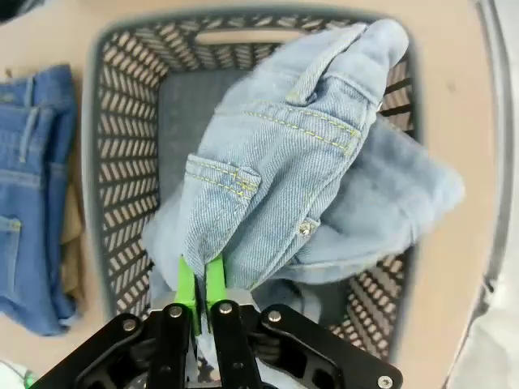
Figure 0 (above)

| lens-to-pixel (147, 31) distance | 16.9 centimetres |
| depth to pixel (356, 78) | 11.4 centimetres |
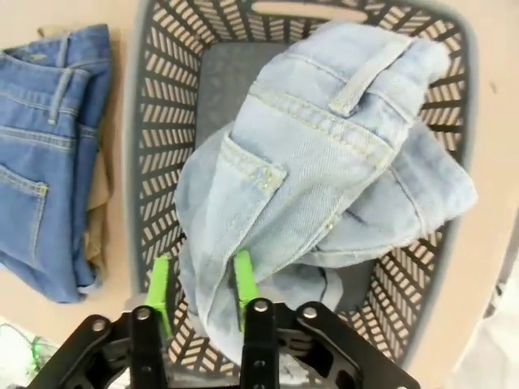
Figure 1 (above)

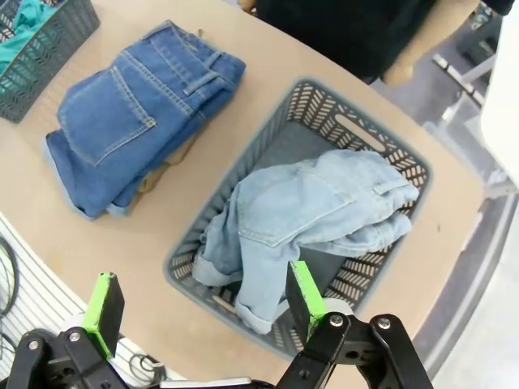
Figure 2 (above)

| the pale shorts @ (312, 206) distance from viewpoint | 30.0 centimetres |
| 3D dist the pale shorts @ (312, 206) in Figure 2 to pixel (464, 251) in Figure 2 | 157.4 centimetres |
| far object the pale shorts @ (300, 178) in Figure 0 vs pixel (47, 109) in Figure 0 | Pixel (47, 109) in Figure 0 |
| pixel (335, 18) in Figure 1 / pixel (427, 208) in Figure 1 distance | 15.0 centimetres |
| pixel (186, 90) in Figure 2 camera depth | 39.4 centimetres |
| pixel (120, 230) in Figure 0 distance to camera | 21.1 centimetres |
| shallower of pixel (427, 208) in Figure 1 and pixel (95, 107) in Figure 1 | Pixel (427, 208) in Figure 1 |
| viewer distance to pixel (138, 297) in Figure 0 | 23.5 centimetres |
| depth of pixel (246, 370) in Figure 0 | 7.4 centimetres |
